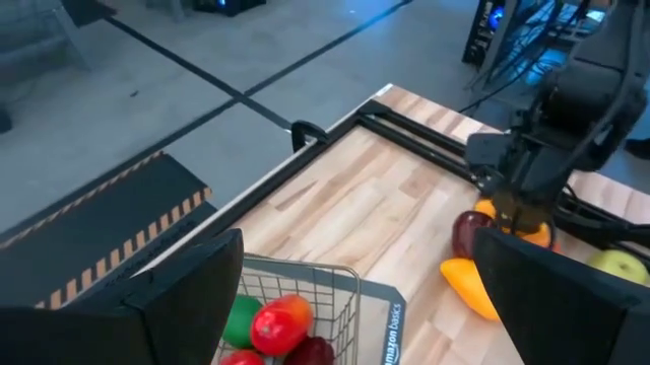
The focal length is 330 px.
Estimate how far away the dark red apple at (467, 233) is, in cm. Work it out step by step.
Physical size ≈ 8.0 cm
Edge pixels: (454, 254), (481, 213)
Size in the image = √((481 - 454)² + (254 - 213)²) = 49 px
Depth = focal length × physical size / size in the image = 330 × 8.0 / 49 = 53.9 cm
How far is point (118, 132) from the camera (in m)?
2.128
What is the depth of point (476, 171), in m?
0.447
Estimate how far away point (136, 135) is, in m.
2.111
